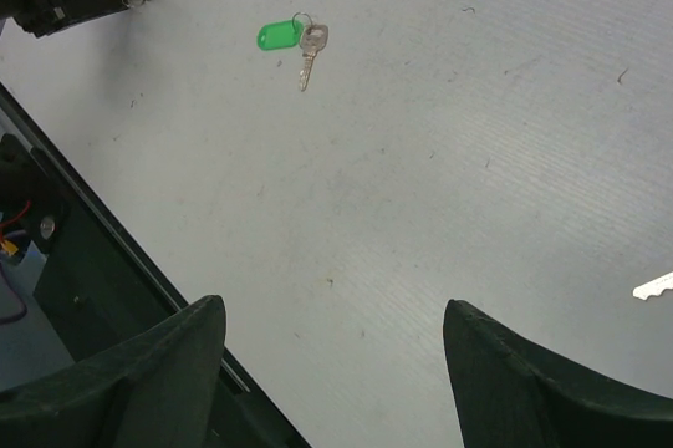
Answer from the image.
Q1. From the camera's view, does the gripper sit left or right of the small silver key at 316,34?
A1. Right.

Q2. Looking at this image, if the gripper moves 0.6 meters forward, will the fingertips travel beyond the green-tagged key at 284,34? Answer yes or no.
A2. Yes.

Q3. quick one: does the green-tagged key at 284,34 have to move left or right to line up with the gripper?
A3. Right.

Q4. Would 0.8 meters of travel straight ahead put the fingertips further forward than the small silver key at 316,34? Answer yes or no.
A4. Yes.

